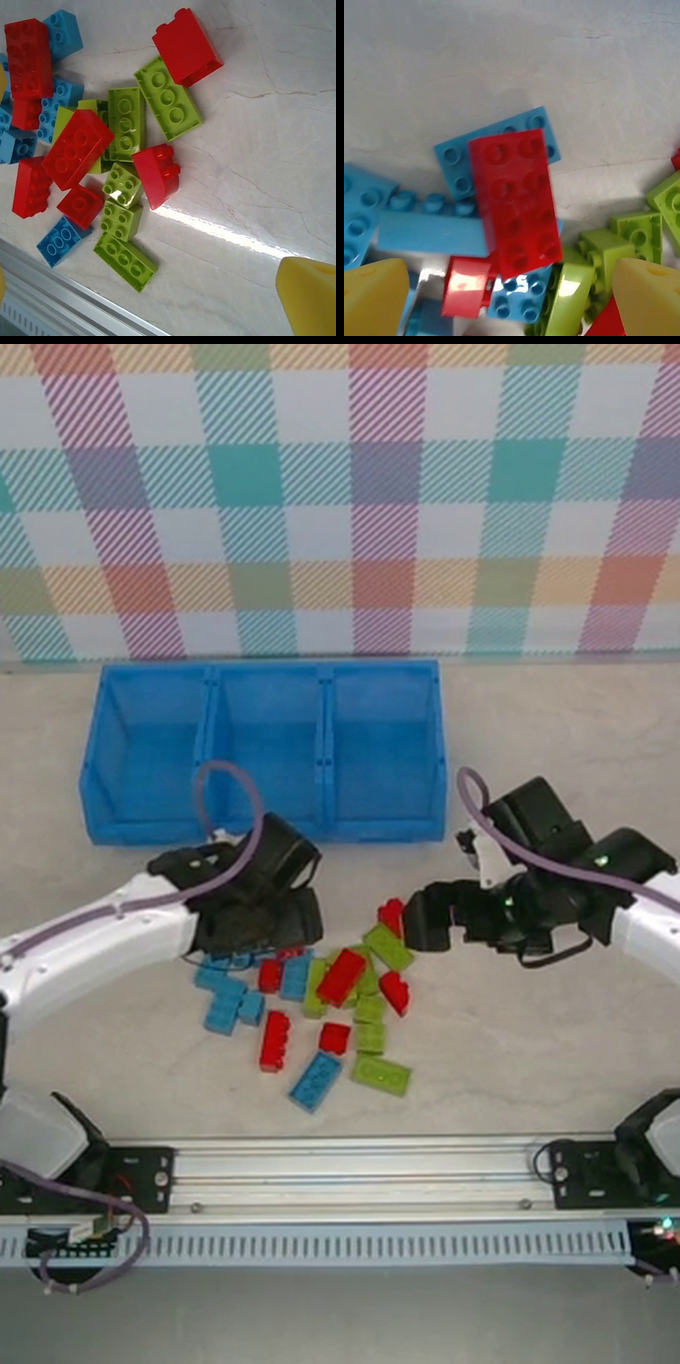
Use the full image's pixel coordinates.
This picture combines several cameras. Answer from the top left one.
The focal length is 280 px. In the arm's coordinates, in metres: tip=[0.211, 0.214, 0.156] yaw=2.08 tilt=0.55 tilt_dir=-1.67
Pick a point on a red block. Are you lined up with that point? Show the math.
Red block: at (187, 45)
Where the gripper would land: (220, 186)
Offset right in the image ~ -0.020 m
Offset up in the image ~ 0.103 m
Image right, in the arm's axes = (cos(yaw), sin(yaw)) = (cos(2.08), sin(2.08)) = (-0.487, 0.873)
Image up, in the arm's axes = (-sin(yaw), cos(yaw)) = (-0.873, -0.487)
Move = offset right * image right + offset up * image up = -0.020 * (-0.487, 0.873) + 0.103 * (-0.873, -0.487) = (-0.080, -0.068) m
New position = tip + move = (0.211, 0.214) + (-0.080, -0.068) = (0.131, 0.146) m
Distance to move = sqrt((-0.080)**2 + (-0.068)**2) = 0.105 m
Lined up (within 0.02 m)? 0.105 >= 0.02, so no
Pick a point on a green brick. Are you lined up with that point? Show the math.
Green brick: at (167, 98)
Where the gripper would land: (220, 186)
Offset right in the image ~ -0.042 m
Offset up in the image ~ 0.071 m
Image right, in the arm's axes = (cos(yaw), sin(yaw)) = (cos(2.08), sin(2.08)) = (-0.487, 0.873)
Image up, in the arm's axes = (-sin(yaw), cos(yaw)) = (-0.873, -0.487)
Move = offset right * image right + offset up * image up = -0.042 * (-0.487, 0.873) + 0.071 * (-0.873, -0.487) = (-0.042, -0.071) m
New position = tip + move = (0.211, 0.214) + (-0.042, -0.071) = (0.169, 0.143) m
Distance to move = sqrt((-0.042)**2 + (-0.071)**2) = 0.082 m
Lined up (within 0.02 m)? 0.082 >= 0.02, so no
